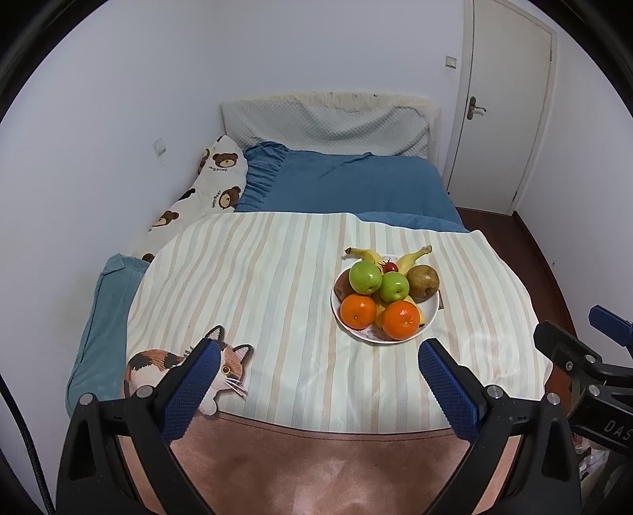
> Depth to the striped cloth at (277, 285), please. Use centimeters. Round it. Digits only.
45
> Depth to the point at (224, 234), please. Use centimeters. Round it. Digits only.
54
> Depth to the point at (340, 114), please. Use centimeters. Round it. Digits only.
135
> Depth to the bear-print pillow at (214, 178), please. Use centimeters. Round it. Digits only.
120
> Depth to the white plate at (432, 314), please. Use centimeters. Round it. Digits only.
39
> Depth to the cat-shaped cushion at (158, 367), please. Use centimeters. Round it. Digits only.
34
